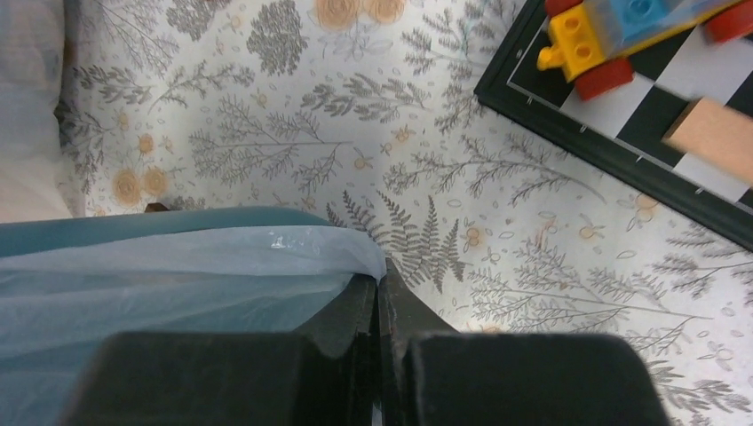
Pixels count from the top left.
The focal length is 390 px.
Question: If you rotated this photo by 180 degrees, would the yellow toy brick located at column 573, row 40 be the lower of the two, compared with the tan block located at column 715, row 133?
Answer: yes

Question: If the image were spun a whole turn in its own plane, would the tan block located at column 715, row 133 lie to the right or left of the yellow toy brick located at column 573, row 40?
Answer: right

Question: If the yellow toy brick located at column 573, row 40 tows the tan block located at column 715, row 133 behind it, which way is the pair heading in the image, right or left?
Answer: left

